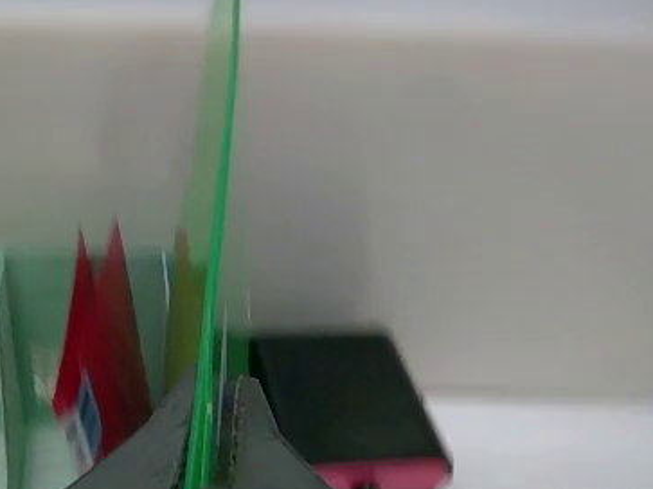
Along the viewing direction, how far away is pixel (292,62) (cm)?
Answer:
The estimated depth of pixel (292,62) from the camera is 69.1 centimetres.
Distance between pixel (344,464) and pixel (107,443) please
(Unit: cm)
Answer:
The estimated distance from pixel (107,443) to pixel (344,464) is 22.2 centimetres.
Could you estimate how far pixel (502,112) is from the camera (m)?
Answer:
Measured from the camera, pixel (502,112) is 0.759 metres away.
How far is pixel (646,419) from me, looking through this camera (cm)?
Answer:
Pixel (646,419) is at a depth of 106.3 centimetres.
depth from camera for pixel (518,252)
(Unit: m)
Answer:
Pixel (518,252) appears at a camera distance of 0.877 metres.
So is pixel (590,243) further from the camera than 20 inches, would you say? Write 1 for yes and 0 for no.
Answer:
1
